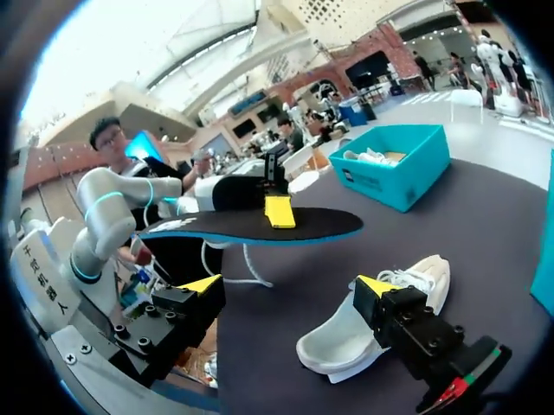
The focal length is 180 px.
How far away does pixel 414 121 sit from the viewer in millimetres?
2709

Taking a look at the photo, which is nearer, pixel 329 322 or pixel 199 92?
pixel 329 322

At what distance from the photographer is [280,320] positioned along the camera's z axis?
15.05 inches

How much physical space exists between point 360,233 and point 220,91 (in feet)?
25.019

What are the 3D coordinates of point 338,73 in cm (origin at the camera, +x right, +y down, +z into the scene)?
(175.8, -500.9, 495.4)

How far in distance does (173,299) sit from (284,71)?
7569mm

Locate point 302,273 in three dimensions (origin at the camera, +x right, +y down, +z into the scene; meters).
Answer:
(0.035, 0.168, 0.479)

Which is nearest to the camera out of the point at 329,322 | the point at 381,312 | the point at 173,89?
the point at 381,312

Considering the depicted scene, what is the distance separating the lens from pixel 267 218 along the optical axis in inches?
7.54

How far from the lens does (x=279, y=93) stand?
564.9 cm

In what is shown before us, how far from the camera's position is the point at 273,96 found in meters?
5.671

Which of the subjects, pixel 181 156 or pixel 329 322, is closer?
pixel 329 322

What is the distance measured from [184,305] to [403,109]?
5.634 meters

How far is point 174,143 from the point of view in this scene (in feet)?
17.613

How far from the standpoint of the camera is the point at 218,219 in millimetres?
189

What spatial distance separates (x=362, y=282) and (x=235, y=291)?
0.566 meters

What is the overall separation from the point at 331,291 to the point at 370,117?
5.420 meters

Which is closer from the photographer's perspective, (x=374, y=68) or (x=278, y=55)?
(x=374, y=68)

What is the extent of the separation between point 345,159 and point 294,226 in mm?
480

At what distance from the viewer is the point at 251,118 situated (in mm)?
5887

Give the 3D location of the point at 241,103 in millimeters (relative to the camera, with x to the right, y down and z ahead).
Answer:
(-1766, -4026, 5684)

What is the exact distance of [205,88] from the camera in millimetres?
5404

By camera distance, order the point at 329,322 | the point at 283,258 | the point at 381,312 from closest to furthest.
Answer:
the point at 381,312, the point at 329,322, the point at 283,258
